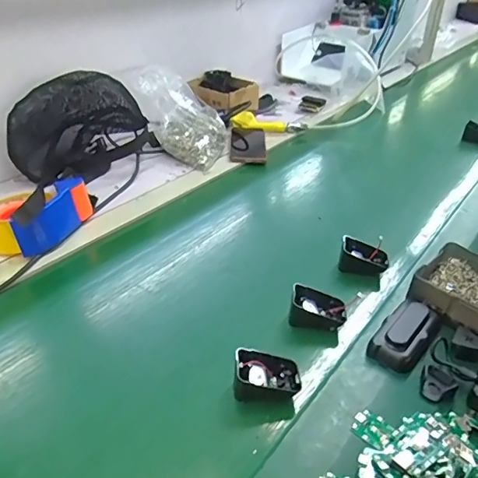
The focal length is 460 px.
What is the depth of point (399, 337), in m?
0.522
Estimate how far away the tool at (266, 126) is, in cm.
109.1
